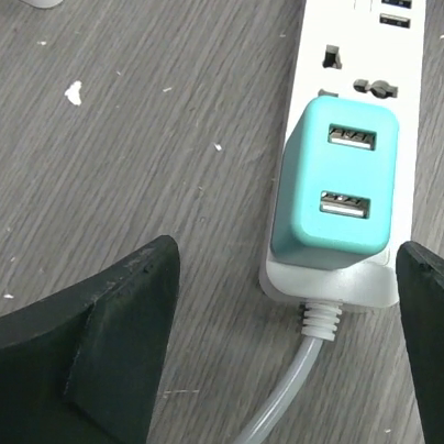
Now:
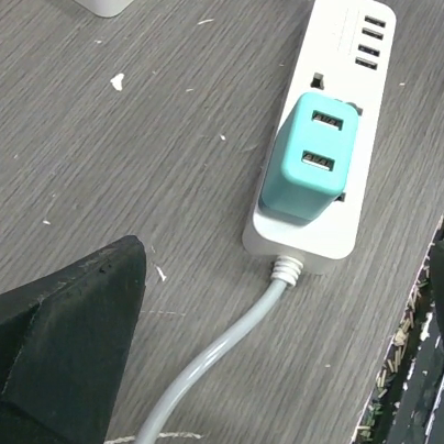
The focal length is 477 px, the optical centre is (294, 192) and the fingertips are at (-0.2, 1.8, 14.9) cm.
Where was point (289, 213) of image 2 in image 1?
[313, 265]
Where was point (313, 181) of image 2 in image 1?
[342, 238]
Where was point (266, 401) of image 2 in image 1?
out of view
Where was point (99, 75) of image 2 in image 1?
[49, 88]
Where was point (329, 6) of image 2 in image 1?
out of view
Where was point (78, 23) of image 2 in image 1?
[13, 22]
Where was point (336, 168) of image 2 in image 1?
[374, 212]
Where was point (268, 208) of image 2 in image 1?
[284, 259]
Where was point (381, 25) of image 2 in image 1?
out of view
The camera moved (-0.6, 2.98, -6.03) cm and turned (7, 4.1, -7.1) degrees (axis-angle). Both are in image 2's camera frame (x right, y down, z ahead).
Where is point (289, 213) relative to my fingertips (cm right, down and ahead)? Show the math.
Match in image 1: (313, 265)
Lens distortion: small
Without the rotation = (313, 265) rotated by (-7, -4.1, 7.1) degrees = (266, 326)
Parallax in y = 326 − 213 = 113 px
Pixels from centre = 326 − 192 = 134 px
Depth = (focal length × move down − pixels from centre × move ahead) ÷ parallax = (477 × 2.98 − 134 × (-6.03)) ÷ 113 = (1421.46 − (-808.02)) ÷ 113 = 2229.48 ÷ 113 = 19.7 cm
Right of the camera = (x − centre x) × depth ÷ focal length = (289 − 294) × 19.7 ÷ 477 = -0.2 cm
Down from the camera = (y − centre y) × depth ÷ focal length = (213 − 192) × 19.7 ÷ 477 = 0.9 cm
From the fingertips = (right, down, depth) − fingertips = (-0.2, 0.9, 19.7) − (-0.2, 1.8, 14.9) = (0.0, -0.9, 4.8) cm
Would the fingertips close on that exact spot? no
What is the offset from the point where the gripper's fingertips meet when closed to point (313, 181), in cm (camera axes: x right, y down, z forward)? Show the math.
Match in image 1: (342, 238)
Lens distortion: small
Without the rotation = (342, 238) rotated by (-7, -4.1, 7.1) degrees = (299, 301)
Parallax in y = 301 − 181 = 120 px
Pixels from centre = 301 − 192 = 109 px
Depth = (focal length × move down − pixels from centre × move ahead) ÷ parallax = (477 × 2.98 − 109 × (-6.03)) ÷ 120 = (1421.46 − (-657.27)) ÷ 120 = 2078.73 ÷ 120 = 17.3 cm
Right of the camera = (x − centre x) × depth ÷ focal length = (313 − 294) × 17.3 ÷ 477 = 0.7 cm
Down from the camera = (y − centre y) × depth ÷ focal length = (181 − 192) × 17.3 ÷ 477 = -0.4 cm
From the fingertips = (right, down, depth) − fingertips = (0.7, -0.4, 17.3) − (-0.2, 1.8, 14.9) = (0.9, -2.2, 2.4) cm
Would the fingertips close on that exact spot? no
